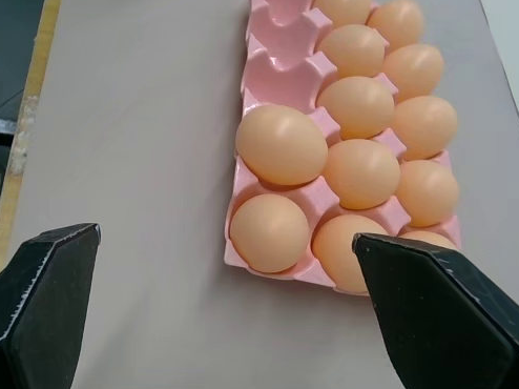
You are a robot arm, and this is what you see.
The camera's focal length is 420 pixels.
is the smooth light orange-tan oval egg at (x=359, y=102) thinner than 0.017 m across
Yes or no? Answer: no
